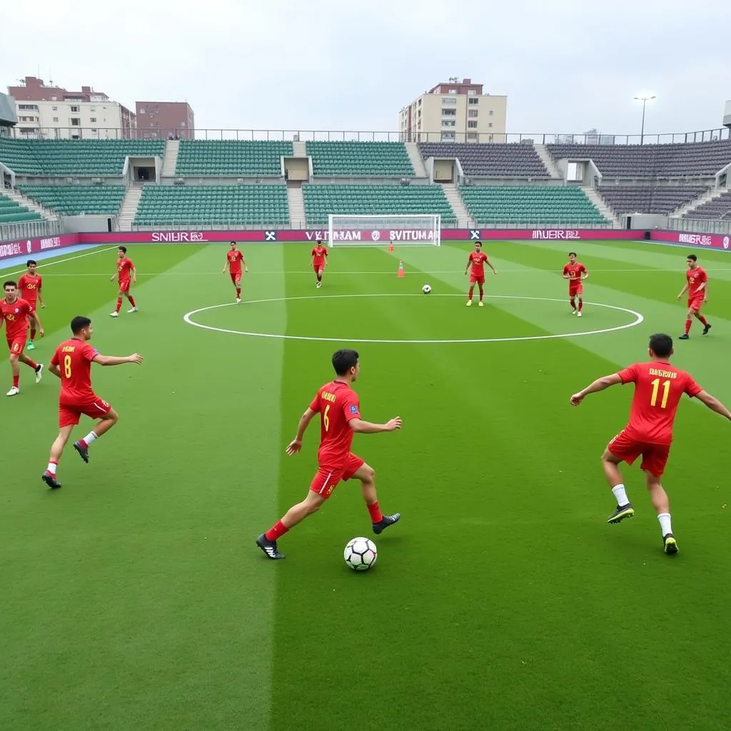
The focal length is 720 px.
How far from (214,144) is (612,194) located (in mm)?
40660

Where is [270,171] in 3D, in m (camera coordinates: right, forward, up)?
(-9.36, 71.25, 19.19)

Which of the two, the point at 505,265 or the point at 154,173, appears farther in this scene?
the point at 154,173

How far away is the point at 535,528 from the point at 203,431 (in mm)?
5426

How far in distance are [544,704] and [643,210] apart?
2853 inches

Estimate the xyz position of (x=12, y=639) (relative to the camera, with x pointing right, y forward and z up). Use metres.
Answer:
(-2.82, 5.75, -2.19)

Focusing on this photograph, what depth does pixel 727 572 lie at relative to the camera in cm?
679

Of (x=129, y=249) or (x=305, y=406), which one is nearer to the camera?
(x=305, y=406)

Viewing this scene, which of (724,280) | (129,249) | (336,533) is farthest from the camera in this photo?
(129,249)

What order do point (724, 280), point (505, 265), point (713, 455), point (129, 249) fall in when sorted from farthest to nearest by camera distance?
point (129, 249) → point (505, 265) → point (724, 280) → point (713, 455)

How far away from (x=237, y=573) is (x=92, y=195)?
210 ft

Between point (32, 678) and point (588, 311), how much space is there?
19765 millimetres

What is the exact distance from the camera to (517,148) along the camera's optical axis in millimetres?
77938

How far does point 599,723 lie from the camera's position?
15.9 feet

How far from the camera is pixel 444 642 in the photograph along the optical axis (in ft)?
18.8

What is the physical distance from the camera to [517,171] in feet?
245

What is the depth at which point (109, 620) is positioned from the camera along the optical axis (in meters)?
6.02

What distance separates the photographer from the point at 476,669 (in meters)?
5.40

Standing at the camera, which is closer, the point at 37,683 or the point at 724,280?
the point at 37,683

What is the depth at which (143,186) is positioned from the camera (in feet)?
221

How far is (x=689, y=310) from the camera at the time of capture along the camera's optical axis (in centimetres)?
1797

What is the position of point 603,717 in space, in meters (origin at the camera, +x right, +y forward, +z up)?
(1.62, 4.91, -2.40)

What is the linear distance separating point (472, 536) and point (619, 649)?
213cm
